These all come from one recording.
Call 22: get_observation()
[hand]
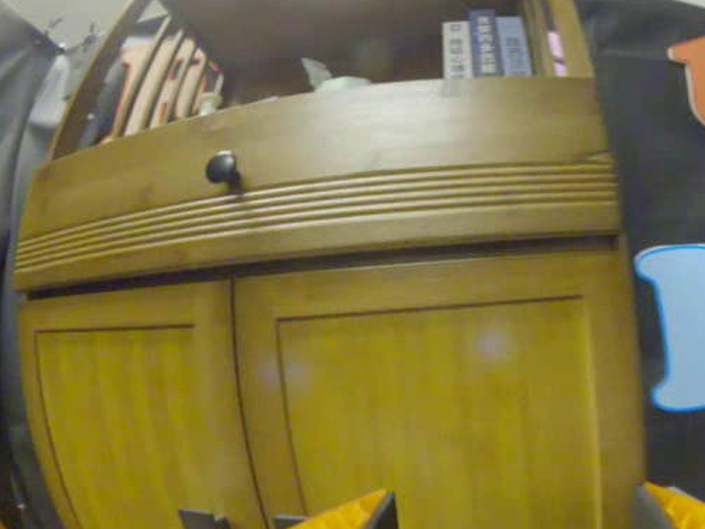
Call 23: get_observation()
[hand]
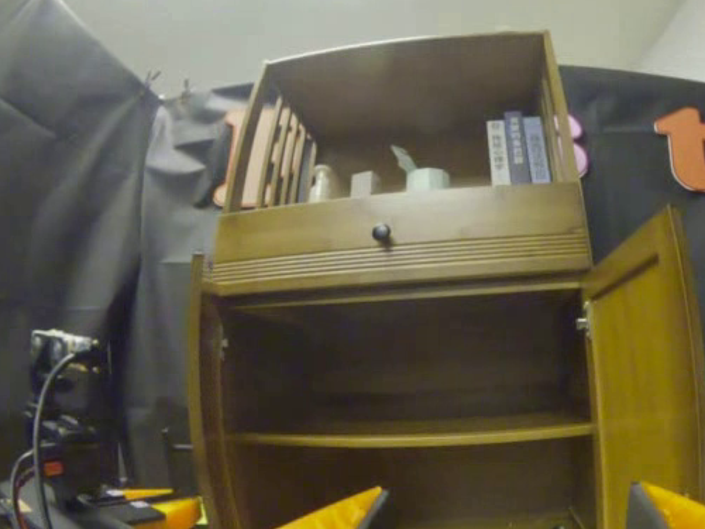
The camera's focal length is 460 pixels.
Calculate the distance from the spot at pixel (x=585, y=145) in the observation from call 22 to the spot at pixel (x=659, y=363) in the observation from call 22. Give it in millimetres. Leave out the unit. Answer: 528
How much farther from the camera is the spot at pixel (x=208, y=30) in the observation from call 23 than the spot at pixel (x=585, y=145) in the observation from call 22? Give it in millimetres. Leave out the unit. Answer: 1400
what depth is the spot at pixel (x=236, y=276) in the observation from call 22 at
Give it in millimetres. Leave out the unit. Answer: 343
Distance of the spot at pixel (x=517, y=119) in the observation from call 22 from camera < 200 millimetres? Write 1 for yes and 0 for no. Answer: 0
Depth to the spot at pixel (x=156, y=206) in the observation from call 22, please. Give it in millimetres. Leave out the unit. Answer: 373
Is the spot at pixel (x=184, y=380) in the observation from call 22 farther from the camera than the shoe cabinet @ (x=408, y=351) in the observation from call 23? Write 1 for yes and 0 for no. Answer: 0
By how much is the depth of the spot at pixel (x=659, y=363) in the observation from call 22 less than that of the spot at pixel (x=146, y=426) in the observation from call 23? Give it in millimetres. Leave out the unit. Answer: 157
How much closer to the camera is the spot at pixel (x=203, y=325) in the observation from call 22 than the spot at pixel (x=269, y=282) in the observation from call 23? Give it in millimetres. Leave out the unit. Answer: 226
